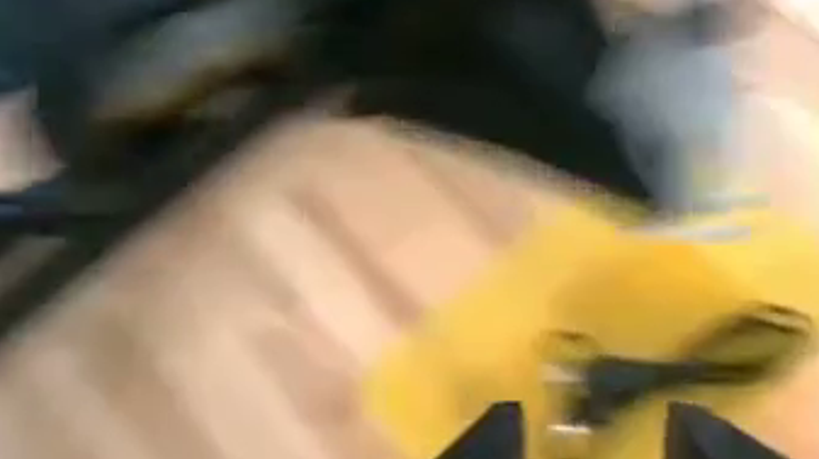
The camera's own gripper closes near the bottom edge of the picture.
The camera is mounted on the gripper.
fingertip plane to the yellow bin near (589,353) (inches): 11
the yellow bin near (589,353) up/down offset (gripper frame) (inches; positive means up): -4
